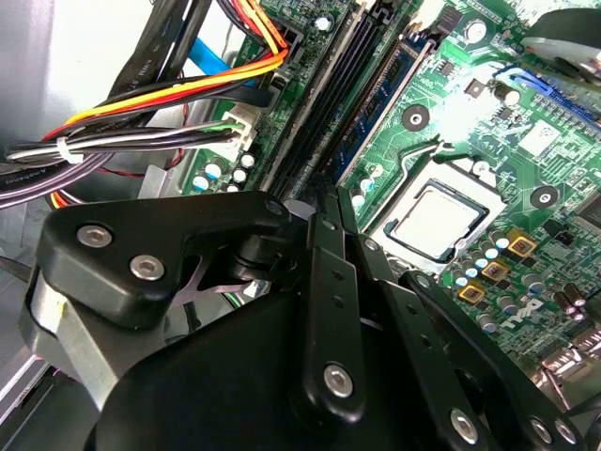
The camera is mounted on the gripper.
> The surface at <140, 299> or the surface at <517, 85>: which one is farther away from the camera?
The surface at <517, 85>
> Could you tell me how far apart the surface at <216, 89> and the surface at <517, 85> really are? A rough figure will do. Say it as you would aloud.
Twelve centimetres
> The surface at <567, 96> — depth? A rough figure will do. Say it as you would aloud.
Thirteen centimetres
